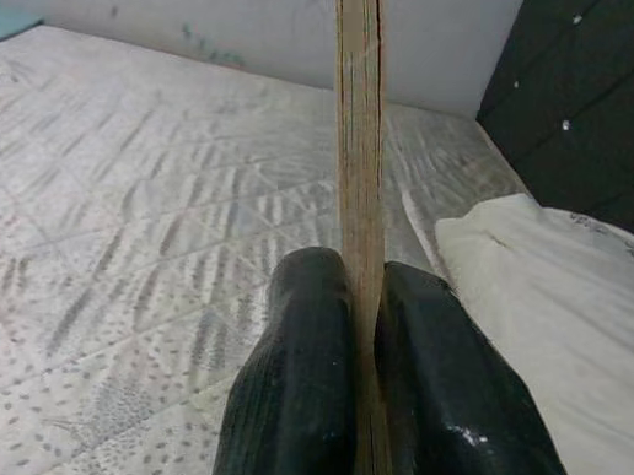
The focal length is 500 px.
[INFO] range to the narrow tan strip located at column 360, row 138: 9.0 cm.
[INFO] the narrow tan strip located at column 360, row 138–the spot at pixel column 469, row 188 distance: 101.2 cm.
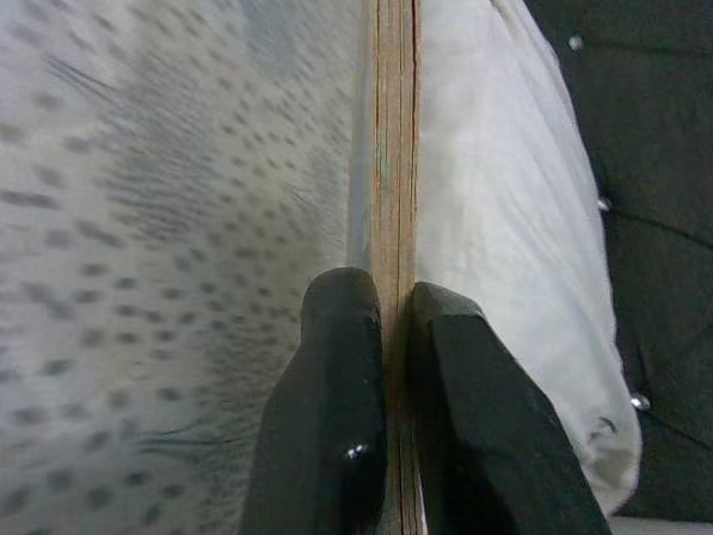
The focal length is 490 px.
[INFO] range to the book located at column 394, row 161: 9.9 cm.
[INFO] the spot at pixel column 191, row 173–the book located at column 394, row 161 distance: 16.4 cm.
